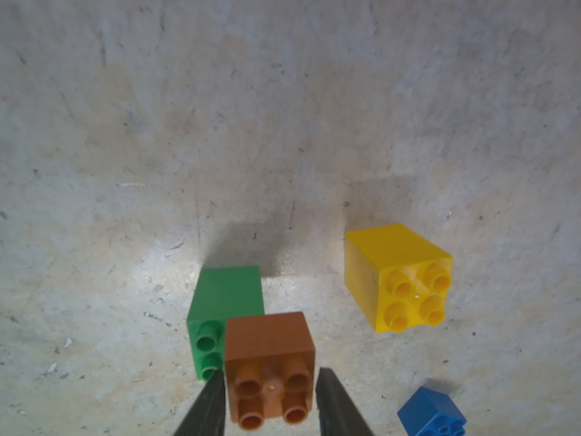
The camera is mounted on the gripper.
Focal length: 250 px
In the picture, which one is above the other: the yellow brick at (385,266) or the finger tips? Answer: The yellow brick at (385,266)
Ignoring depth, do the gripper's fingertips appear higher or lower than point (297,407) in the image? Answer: Higher
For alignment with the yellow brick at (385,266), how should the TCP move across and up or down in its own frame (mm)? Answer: Right by 44 millimetres / up by 31 millimetres
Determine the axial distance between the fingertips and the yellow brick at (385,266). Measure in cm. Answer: 2.3 centimetres
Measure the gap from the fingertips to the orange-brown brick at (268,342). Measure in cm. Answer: 1.7 centimetres
